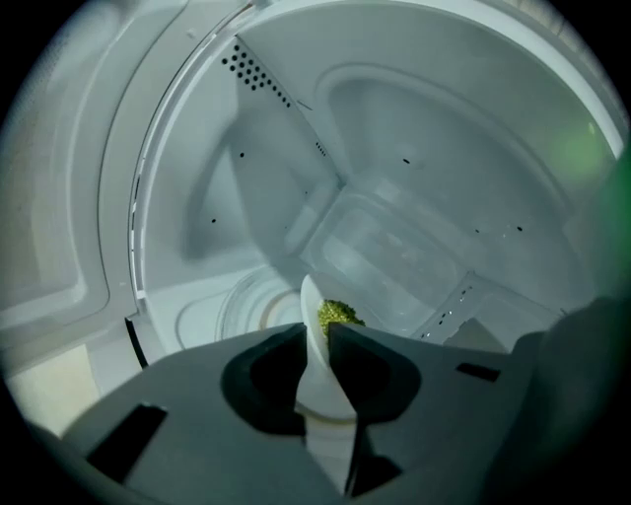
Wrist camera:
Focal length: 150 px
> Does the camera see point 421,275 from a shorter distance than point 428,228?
nope
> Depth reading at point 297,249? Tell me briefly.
The distance between the lens and point 297,249 is 28 cm.
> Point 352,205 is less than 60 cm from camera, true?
yep
